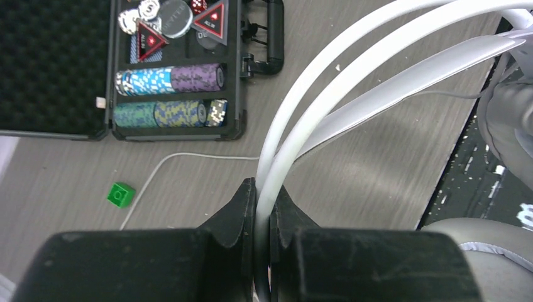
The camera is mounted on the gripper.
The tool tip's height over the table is 11 inches.
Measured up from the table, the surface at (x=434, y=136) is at 0 inches.
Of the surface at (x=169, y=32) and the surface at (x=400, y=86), the surface at (x=169, y=32) is lower.
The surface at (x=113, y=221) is 0 inches above the table.
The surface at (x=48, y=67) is 4 inches above the table.
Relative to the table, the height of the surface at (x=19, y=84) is 5 inches.
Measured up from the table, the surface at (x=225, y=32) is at 2 inches.
